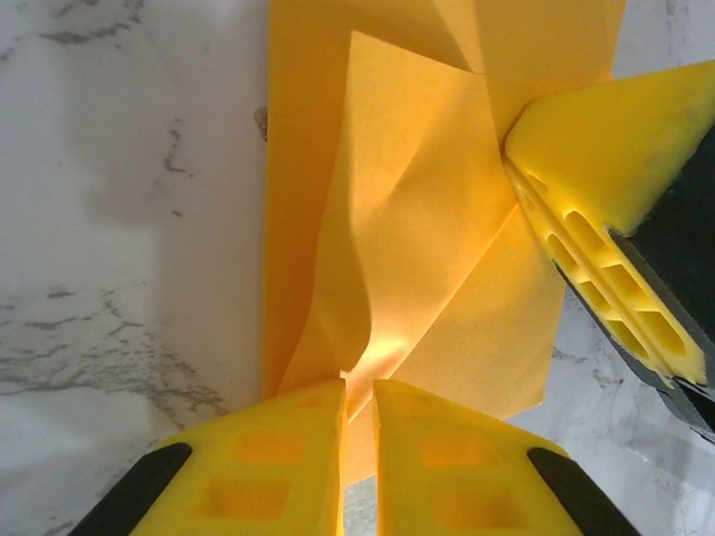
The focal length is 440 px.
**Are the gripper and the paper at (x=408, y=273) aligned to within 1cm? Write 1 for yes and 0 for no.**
0

